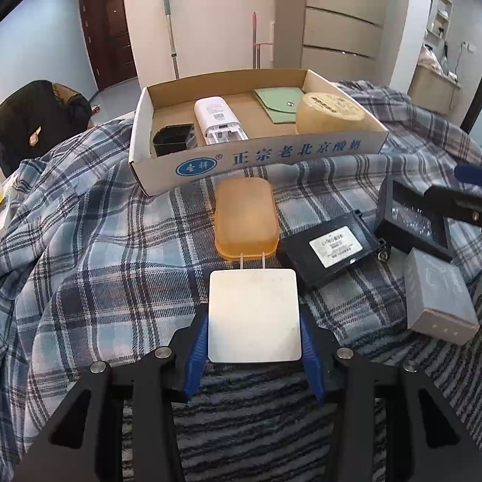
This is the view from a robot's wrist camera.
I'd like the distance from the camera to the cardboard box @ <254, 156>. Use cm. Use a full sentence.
The estimated depth of the cardboard box @ <254, 156> from the camera is 17 centimeters.
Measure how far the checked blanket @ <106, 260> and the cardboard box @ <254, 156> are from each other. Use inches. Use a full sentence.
The segment joining the checked blanket @ <106, 260> and the cardboard box @ <254, 156> has a length of 5 inches.
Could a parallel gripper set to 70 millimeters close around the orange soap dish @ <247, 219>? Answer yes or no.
yes
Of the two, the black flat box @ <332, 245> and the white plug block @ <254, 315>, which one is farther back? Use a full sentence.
Of the black flat box @ <332, 245> and the white plug block @ <254, 315>, the one farther from the camera is the black flat box.
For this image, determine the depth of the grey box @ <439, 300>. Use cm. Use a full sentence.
From the viewpoint of this photo, the grey box @ <439, 300> is 9 centimeters away.
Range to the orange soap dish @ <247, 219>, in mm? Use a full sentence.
Seen from the camera, the orange soap dish @ <247, 219> lies at a depth of 139 millimeters.
